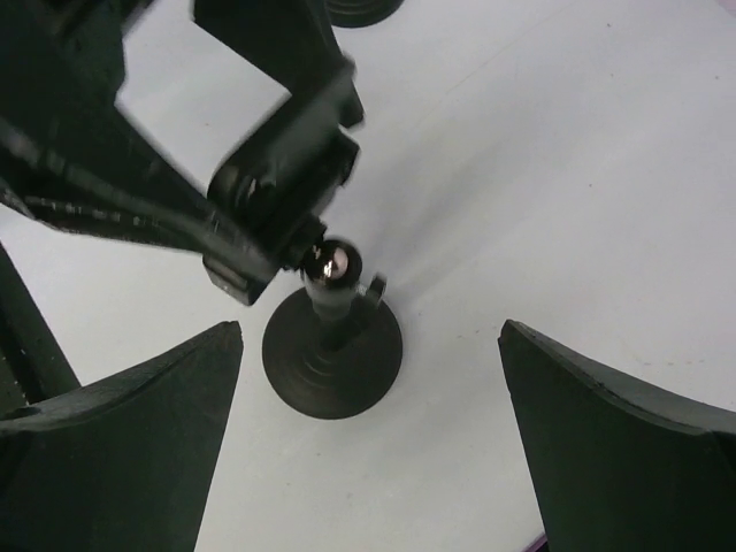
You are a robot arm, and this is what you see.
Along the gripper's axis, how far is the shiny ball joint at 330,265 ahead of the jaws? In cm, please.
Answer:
The shiny ball joint at 330,265 is 4.7 centimetres ahead.
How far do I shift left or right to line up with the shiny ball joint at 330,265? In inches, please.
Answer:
0.7 inches left, approximately.
